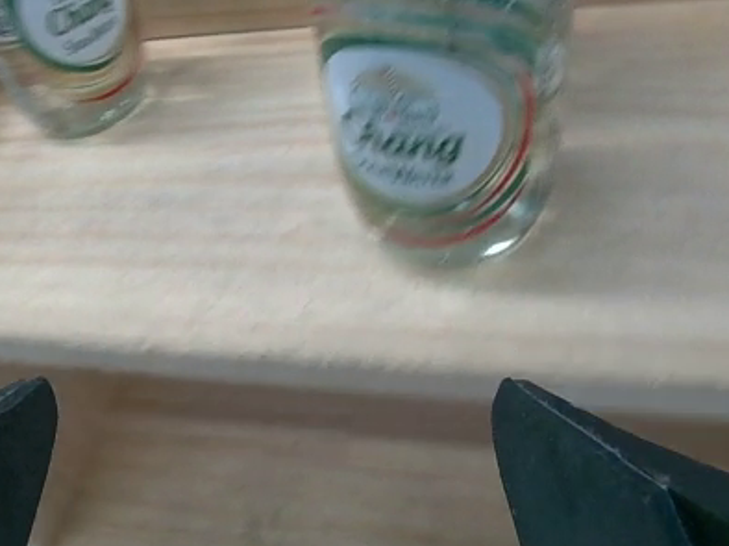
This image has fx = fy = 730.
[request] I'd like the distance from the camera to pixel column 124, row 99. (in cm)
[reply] 30.2cm
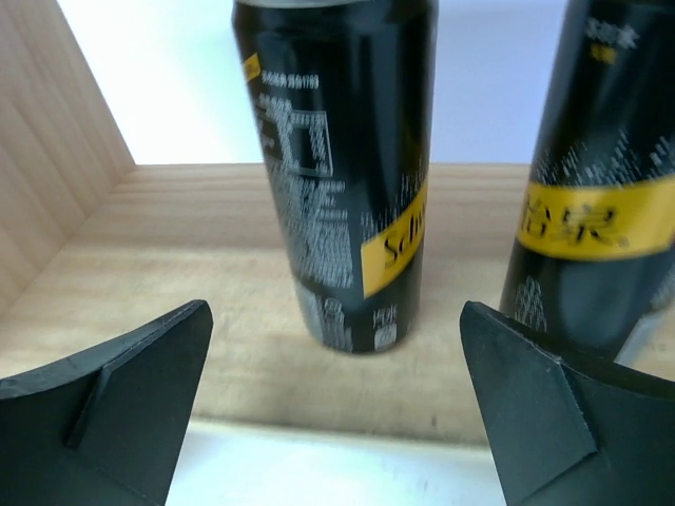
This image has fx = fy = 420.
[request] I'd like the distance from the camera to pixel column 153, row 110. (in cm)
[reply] 44.0cm
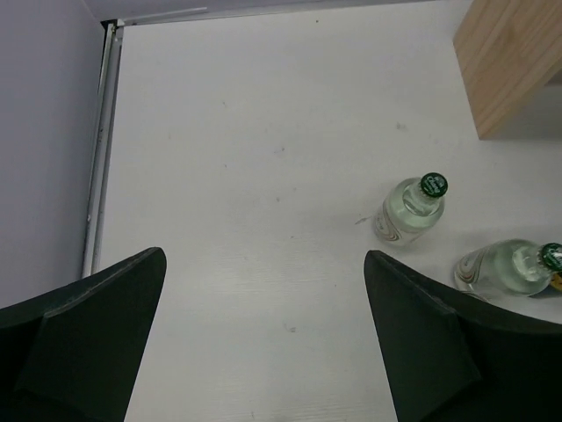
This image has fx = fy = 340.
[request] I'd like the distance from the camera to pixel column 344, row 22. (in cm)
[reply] 62.5cm
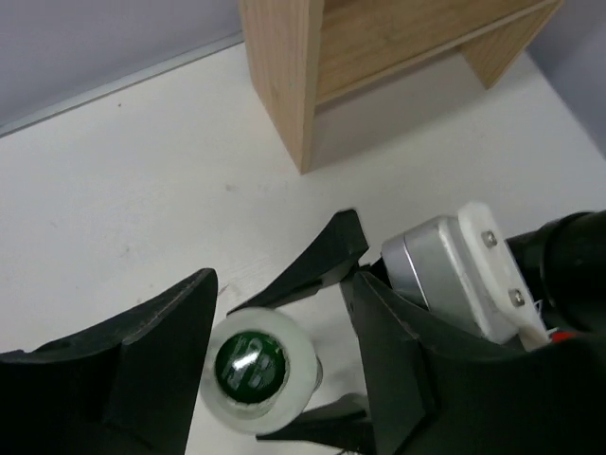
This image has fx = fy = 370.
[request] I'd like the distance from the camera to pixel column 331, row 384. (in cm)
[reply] 55.4cm
